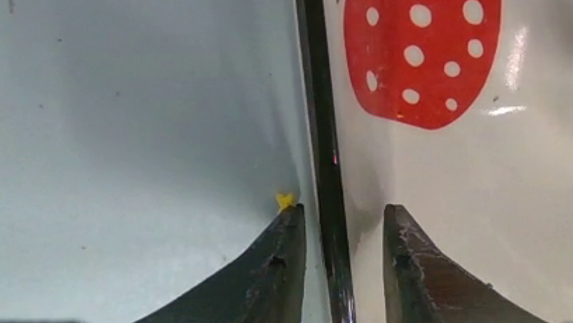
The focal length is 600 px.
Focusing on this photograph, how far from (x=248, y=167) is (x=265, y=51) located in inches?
1.11

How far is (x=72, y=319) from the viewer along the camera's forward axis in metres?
0.149

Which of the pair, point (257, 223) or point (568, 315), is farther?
point (568, 315)

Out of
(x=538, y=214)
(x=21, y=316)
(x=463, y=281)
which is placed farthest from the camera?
(x=538, y=214)

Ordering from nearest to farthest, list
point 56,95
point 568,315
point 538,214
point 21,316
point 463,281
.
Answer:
point 463,281 < point 56,95 < point 21,316 < point 538,214 < point 568,315

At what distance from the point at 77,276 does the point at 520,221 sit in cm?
12.0

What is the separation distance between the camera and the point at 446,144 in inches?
6.04

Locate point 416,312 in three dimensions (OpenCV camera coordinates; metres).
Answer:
(0.018, 0.021, 0.083)

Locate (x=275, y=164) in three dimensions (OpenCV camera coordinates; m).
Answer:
(-0.002, 0.001, 0.145)

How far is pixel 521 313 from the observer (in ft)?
0.265

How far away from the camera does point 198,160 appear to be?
139mm

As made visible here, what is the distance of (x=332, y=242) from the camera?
0.156m

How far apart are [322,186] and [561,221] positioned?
80 millimetres

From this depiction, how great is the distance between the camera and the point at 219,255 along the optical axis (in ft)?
0.499

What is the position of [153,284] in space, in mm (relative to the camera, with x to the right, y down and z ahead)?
(-32, 30, 151)

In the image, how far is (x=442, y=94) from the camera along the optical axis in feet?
0.478

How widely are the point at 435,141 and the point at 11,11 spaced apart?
9.9 centimetres

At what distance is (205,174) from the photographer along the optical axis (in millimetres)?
141

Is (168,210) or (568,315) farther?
(568,315)

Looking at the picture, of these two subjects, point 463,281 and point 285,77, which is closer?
point 463,281

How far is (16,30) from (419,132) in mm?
92

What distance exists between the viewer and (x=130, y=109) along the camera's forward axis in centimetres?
13.0

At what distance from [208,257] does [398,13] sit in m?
0.074
